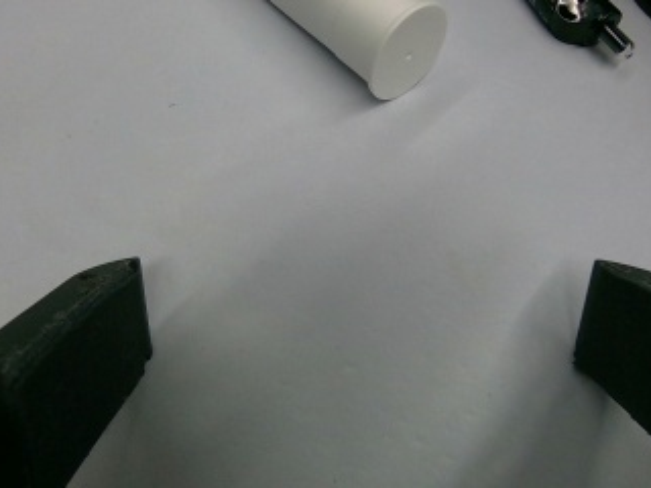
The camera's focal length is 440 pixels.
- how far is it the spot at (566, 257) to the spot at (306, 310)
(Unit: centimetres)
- 6.4 cm
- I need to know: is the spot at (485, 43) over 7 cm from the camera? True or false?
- true
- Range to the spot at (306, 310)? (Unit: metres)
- It's 0.102 m away.
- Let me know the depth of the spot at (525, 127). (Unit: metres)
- Somewhere near 0.125 m.
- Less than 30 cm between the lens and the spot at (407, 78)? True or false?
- true
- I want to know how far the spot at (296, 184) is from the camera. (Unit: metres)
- It's 0.116 m away.
